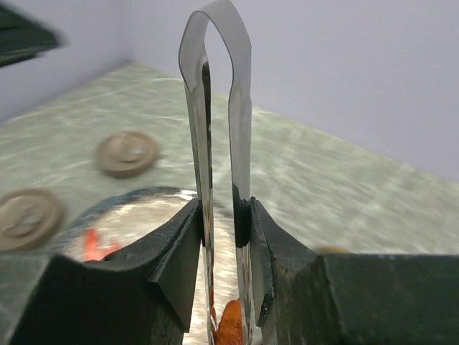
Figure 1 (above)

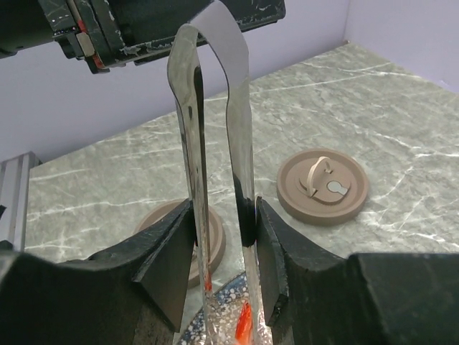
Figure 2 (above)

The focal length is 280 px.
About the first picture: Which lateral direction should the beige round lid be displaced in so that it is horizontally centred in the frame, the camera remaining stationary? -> Right
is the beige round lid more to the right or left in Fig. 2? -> Right
